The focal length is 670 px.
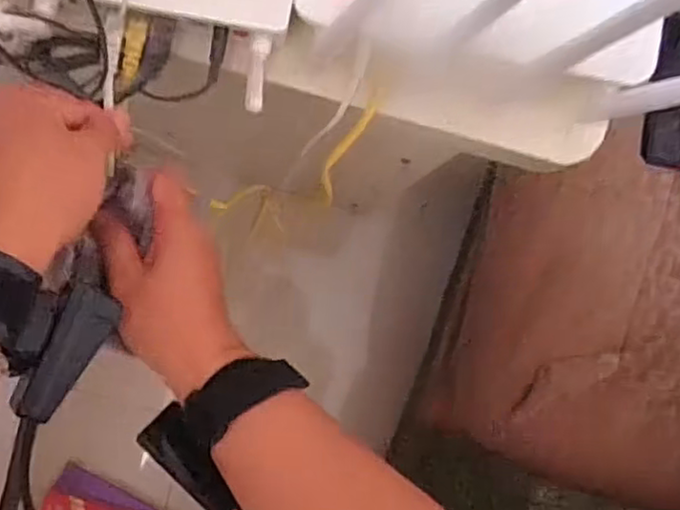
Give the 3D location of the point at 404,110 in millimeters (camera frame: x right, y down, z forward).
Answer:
(35, -83, 399)

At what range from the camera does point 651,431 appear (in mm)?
752

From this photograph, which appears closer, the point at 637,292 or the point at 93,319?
the point at 93,319

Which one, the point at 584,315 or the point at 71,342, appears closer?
the point at 71,342

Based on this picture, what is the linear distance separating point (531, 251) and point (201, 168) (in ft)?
1.176

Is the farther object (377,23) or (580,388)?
(580,388)

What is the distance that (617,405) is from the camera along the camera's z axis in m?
0.737

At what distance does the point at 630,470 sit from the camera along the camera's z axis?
28.88 inches

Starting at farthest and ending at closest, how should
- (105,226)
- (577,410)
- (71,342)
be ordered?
1. (577,410)
2. (105,226)
3. (71,342)

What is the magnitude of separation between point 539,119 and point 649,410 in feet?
1.566

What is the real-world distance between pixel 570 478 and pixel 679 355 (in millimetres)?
191

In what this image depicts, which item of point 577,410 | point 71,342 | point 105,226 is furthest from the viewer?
point 577,410

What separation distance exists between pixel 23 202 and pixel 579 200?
607 mm

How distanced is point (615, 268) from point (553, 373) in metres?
0.137

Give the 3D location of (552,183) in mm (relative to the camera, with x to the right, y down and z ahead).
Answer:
(218, -73, 742)

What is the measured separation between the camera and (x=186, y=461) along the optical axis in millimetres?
353

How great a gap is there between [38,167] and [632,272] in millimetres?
653

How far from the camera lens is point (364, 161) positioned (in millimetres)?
1033

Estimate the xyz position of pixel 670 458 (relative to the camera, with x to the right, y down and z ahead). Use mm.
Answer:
(344, 217, 752)

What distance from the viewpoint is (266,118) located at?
0.616 metres

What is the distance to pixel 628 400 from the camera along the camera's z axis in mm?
743

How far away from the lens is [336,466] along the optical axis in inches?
12.13

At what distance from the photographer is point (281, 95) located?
60.5 centimetres
